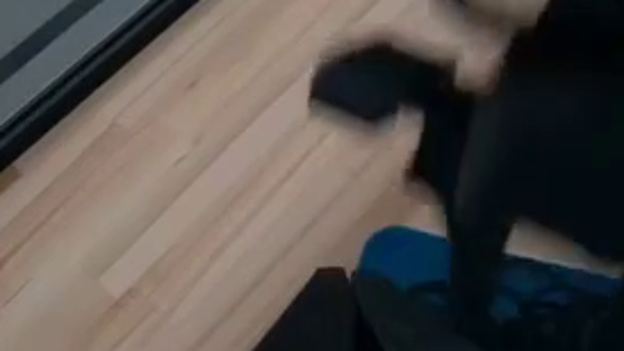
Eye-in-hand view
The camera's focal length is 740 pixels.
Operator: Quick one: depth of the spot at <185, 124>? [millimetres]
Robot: Approximately 573 mm.
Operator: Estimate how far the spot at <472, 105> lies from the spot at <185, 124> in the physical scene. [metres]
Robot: Approximately 0.367 m.
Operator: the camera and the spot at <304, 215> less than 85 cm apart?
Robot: Yes.
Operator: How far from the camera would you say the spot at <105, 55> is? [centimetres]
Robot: Approximately 60.5 cm.
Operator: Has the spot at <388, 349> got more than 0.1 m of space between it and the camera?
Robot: No.
